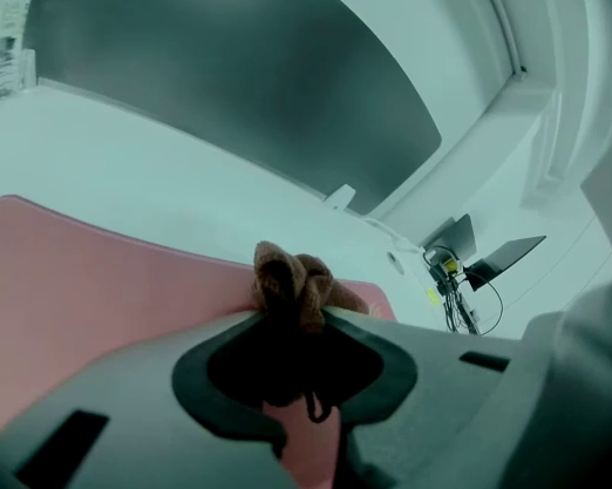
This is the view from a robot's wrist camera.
- I want to know how far the surface at column 357, row 109 is from the camera. Use cm.
= 20.4
- Which of the surface at column 201, row 258 or the surface at column 348, row 85 is the shorter distance from the camera?
= surface at column 201, row 258
- Estimate depth: the surface at column 269, row 123. Use cm.
= 20.0
